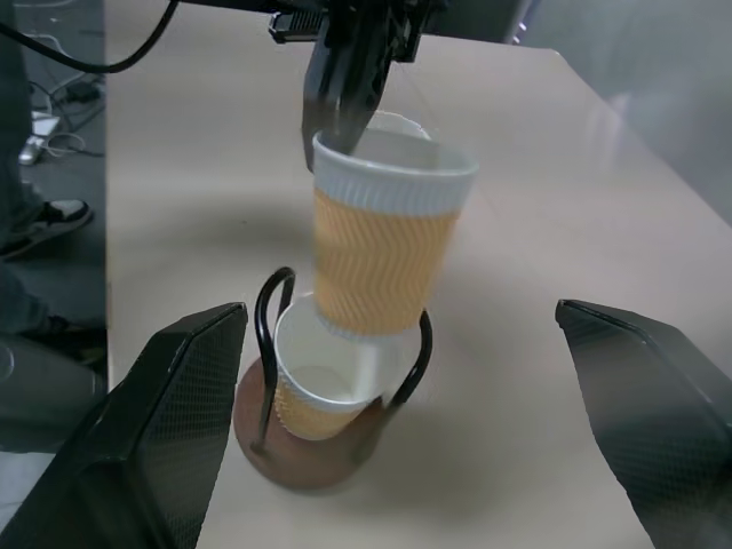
Ranking the held cup and the surface at (685, 413) by distance from the camera, which comes out farther? Tell me briefly. The held cup is more distant.
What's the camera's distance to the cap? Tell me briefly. I can't tell, because I don't see any cap.
